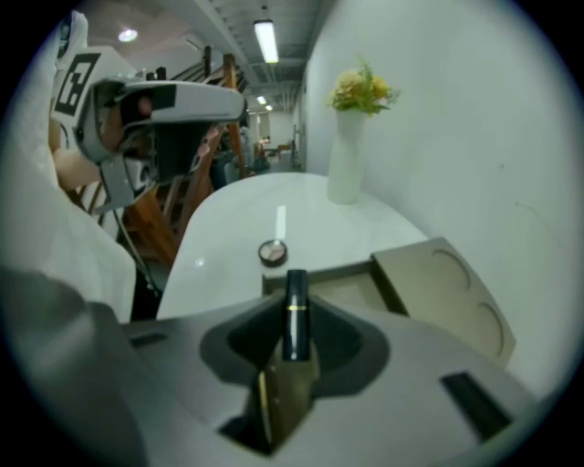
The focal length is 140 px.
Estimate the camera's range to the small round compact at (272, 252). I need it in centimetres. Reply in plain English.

In camera coordinates, the small round compact at (272, 252) has a depth of 21.9 centimetres.

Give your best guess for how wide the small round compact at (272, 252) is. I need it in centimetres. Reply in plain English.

To fit around the small round compact at (272, 252), the fingers should spread 4.6 centimetres.

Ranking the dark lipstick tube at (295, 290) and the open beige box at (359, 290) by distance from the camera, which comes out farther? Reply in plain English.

Of the pair the dark lipstick tube at (295, 290) and the open beige box at (359, 290), the one farther out is the open beige box.

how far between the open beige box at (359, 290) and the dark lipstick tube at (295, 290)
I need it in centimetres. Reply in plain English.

The straight-line distance between the open beige box at (359, 290) and the dark lipstick tube at (295, 290) is 11.5 centimetres.

